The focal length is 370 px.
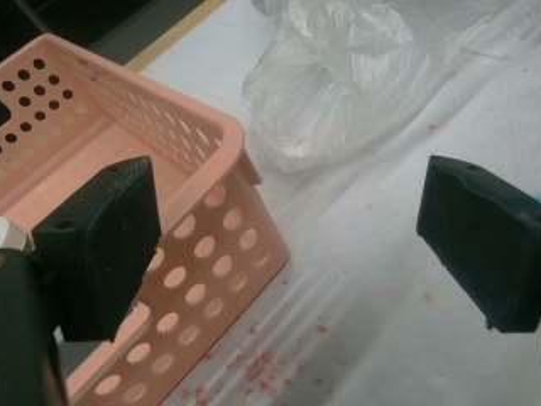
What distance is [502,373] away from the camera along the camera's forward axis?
4.97 inches

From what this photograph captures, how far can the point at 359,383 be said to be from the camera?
0.461 feet

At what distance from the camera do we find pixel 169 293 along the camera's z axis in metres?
0.133

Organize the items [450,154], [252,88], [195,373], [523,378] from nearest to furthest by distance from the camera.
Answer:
1. [523,378]
2. [195,373]
3. [450,154]
4. [252,88]

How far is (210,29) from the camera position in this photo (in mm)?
393

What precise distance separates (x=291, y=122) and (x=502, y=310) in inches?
7.50

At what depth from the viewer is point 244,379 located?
15.7 centimetres

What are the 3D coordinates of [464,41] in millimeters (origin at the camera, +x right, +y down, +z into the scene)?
(125, -104, 235)

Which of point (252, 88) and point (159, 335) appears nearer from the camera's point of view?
point (159, 335)

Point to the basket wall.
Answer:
(191, 153)

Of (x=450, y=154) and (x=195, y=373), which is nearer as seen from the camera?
(x=195, y=373)

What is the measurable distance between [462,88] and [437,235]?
148 millimetres

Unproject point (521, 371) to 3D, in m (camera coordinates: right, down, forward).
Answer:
(0.086, 0.058, 0.125)

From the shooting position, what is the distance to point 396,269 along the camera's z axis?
0.162 metres

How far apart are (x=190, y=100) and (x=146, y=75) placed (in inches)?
10.72

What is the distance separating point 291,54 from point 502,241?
0.812 ft

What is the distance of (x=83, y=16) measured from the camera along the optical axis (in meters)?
1.433

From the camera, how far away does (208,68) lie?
0.341 metres
